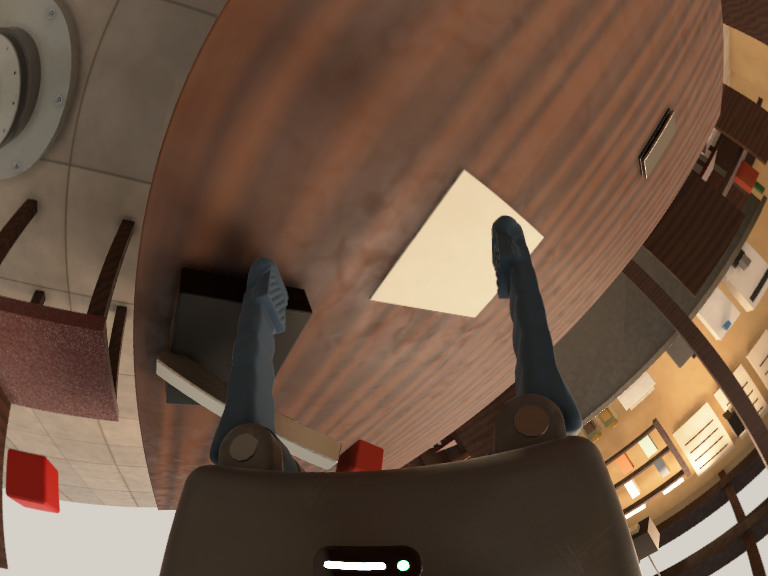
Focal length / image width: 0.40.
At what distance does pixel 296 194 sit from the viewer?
0.17m

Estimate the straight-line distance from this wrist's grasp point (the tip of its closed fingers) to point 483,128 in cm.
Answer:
11.7

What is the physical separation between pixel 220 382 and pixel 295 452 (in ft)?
0.23

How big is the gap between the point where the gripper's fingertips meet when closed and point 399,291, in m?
0.09

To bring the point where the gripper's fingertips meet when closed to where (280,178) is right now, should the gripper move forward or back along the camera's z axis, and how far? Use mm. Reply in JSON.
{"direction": "back", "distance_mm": 19}

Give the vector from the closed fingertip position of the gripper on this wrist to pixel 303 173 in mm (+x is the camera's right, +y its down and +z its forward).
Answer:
(-45, -47, -15)

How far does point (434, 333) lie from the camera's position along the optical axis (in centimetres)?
35.5

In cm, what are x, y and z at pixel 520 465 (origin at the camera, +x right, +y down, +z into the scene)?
(2.6, 3.4, 4.8)

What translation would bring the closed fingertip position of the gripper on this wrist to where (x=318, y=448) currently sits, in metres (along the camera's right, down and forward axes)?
(-0.044, 0.125, 0.007)

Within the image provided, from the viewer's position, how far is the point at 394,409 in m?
0.49

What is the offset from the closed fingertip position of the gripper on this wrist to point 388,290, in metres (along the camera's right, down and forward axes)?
(0.004, 0.019, 0.083)

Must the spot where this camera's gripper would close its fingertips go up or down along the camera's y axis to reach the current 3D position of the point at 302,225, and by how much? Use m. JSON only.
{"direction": "up", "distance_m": 0.022}

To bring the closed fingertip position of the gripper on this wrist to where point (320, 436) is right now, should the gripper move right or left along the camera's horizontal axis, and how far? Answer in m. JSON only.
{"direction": "left", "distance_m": 0.044}

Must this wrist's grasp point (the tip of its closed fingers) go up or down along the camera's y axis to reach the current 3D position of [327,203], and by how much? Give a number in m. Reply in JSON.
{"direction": "up", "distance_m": 0.034}

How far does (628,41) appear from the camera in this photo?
16.0cm

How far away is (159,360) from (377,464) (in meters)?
0.16

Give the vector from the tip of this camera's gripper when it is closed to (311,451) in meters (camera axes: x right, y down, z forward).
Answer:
(-0.048, 0.125, 0.003)

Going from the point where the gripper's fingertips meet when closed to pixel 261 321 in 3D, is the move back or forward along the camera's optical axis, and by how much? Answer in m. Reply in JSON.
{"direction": "back", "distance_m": 0.044}

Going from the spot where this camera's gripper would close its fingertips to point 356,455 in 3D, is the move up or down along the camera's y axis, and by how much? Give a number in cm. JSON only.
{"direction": "down", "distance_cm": 13.1}
